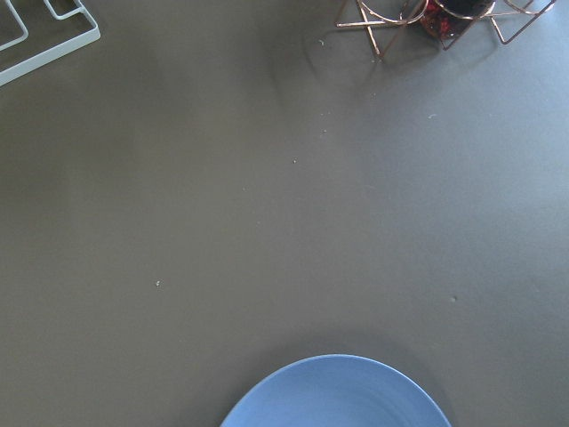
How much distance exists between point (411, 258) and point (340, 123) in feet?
0.51

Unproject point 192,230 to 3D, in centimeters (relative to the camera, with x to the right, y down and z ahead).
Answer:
(-8.3, 1.3, 37.0)

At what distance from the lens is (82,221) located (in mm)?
351

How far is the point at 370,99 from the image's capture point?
448mm

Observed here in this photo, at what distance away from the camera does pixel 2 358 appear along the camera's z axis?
1.025 feet

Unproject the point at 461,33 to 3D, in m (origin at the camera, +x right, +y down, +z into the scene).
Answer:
(0.205, -0.211, 0.477)

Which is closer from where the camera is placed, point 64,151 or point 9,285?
point 9,285

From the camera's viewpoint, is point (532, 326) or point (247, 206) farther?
point (532, 326)

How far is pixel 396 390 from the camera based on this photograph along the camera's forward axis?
14.03 inches

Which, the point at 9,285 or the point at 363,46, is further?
the point at 363,46

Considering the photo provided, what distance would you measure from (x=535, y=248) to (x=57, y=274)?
469mm

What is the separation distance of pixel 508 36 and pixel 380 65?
19.3cm

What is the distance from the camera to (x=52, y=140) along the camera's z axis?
36.3 centimetres

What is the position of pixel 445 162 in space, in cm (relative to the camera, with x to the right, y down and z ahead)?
(17.5, -5.8, 44.9)

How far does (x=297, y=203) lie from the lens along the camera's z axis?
15.69 inches

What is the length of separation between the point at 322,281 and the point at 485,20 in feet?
1.31

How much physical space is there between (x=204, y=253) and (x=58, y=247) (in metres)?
0.12

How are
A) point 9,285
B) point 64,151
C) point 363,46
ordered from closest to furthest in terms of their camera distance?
1. point 9,285
2. point 64,151
3. point 363,46

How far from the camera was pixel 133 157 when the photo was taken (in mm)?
374

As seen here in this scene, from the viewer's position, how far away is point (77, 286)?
1.106ft

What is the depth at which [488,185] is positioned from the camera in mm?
453

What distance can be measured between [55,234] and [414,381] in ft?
1.11

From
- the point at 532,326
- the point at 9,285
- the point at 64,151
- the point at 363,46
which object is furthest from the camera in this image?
the point at 363,46
